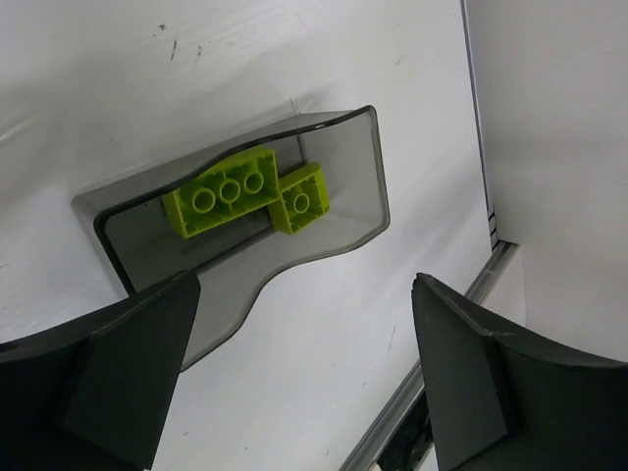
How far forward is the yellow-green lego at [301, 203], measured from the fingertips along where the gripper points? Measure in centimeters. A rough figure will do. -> I'd say 10 centimeters.
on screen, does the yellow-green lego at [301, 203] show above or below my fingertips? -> In the shot, the yellow-green lego at [301, 203] is above the fingertips.
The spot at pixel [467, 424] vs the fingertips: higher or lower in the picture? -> In the picture, the spot at pixel [467, 424] appears lower than the fingertips.
